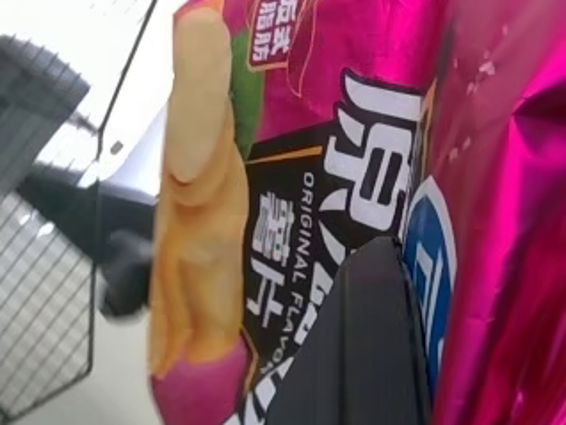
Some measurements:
distant one of point column 490, row 82, point column 274, row 242: point column 274, row 242
distant one of point column 171, row 155, point column 349, row 32: point column 171, row 155
point column 305, row 281 z distance from camera: 122 millimetres
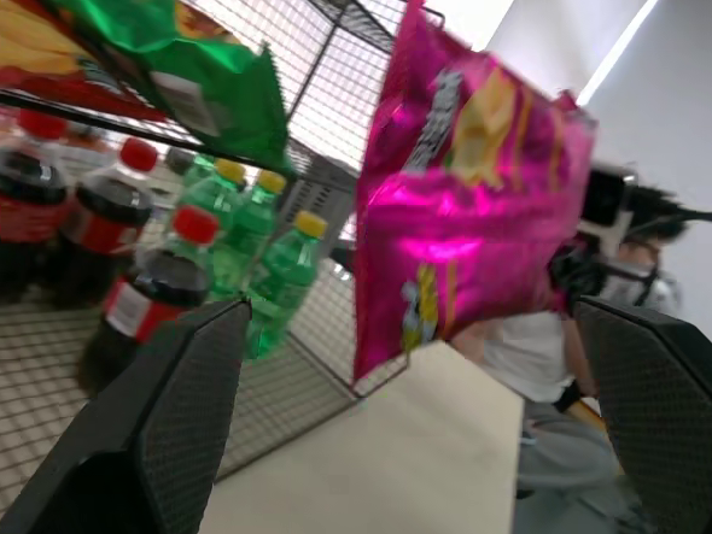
distant one of point column 82, row 42, point column 51, row 145: point column 51, row 145
distant one of point column 174, row 275, point column 636, row 336: point column 174, row 275
point column 12, row 420 z distance from camera: 292 millimetres
